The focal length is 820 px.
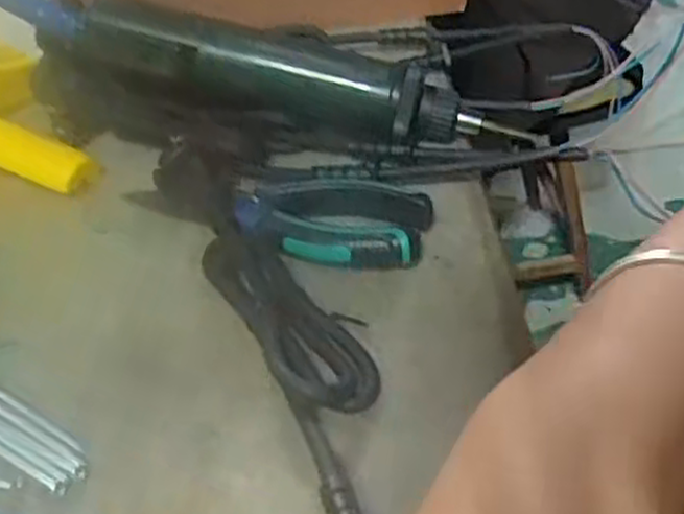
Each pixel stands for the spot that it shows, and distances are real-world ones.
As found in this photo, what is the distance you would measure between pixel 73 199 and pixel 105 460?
168mm

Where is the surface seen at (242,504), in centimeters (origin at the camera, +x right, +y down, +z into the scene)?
(-3.5, 8.7, 29.1)

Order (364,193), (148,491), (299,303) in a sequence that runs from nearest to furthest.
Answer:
(148,491) < (299,303) < (364,193)

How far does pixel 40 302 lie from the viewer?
1.253 ft

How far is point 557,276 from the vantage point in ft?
4.64

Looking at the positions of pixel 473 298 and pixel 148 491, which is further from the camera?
pixel 473 298

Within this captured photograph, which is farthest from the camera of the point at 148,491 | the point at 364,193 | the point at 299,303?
the point at 364,193

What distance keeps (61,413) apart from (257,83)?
0.654ft

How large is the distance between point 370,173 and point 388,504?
178 millimetres

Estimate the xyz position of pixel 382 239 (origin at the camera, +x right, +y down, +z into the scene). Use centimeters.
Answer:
(1.8, -0.8, 36.4)

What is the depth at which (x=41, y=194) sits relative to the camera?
43.3cm

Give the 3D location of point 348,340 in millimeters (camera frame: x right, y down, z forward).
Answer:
(3, 34, 337)

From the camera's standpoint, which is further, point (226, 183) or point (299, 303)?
point (226, 183)

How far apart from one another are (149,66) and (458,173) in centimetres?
17.5

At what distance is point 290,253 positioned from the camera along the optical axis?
0.38 metres

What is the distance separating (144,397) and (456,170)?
0.19 metres

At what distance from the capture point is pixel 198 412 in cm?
32.7

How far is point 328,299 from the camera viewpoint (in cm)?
36.2

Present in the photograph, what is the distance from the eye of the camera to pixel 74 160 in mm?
449

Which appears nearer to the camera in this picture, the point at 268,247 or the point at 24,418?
the point at 24,418

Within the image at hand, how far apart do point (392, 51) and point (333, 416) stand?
0.960 feet

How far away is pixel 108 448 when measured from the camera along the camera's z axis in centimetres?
31.4

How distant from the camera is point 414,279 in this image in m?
0.37
